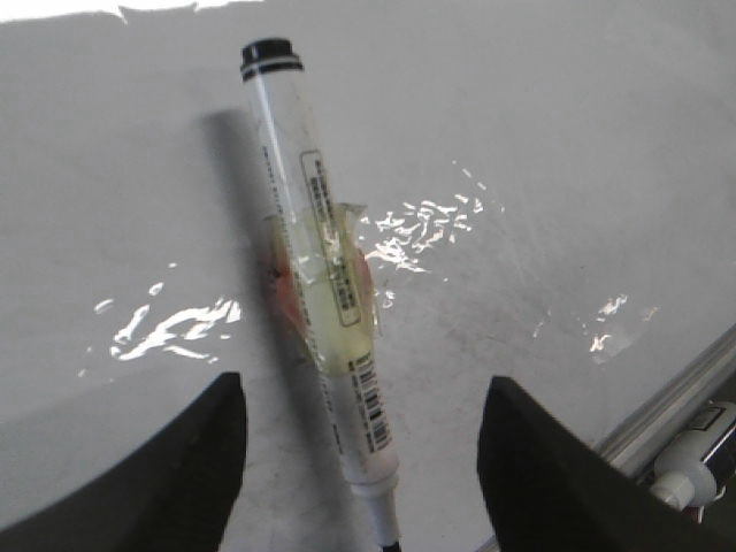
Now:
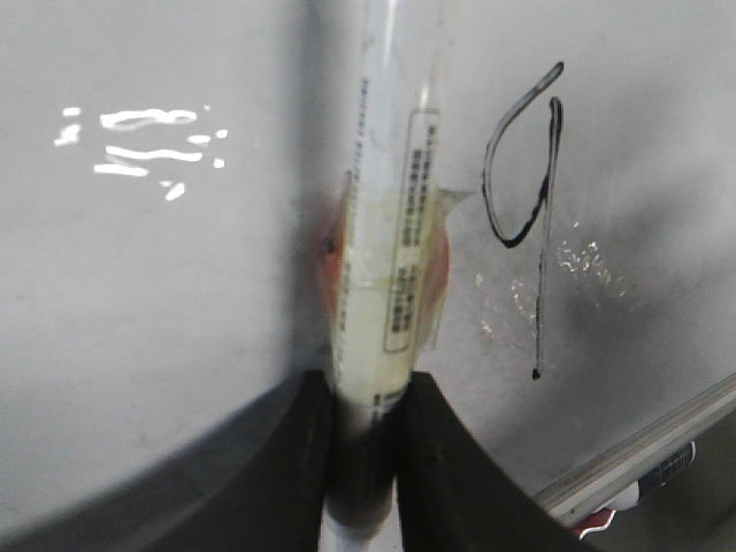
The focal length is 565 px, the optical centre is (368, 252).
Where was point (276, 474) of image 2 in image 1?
on the gripper
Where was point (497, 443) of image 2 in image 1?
hidden
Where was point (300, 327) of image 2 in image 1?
[295, 353]
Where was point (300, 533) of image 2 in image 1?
on the gripper
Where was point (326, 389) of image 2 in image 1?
on the gripper
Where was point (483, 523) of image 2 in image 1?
on the gripper
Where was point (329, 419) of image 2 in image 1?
on the gripper
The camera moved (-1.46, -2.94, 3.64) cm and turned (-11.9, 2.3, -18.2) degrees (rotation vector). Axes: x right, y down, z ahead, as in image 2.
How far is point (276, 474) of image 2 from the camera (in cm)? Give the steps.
Match in image 1: it moves with the camera, so can't triangulate
Depth ≈ 7.6 cm
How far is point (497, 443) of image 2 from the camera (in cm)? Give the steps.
Match in image 1: hidden, so can't triangulate
Depth ≈ 18.0 cm
